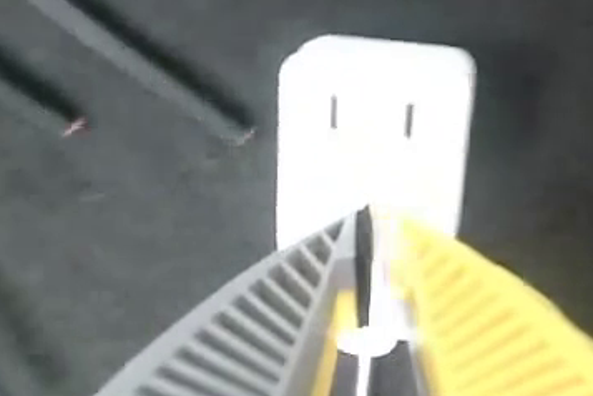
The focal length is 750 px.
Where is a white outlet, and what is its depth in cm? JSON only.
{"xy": [374, 110], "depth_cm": 11.7}
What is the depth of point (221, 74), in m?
0.144
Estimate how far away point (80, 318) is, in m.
0.160
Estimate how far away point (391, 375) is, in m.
0.156
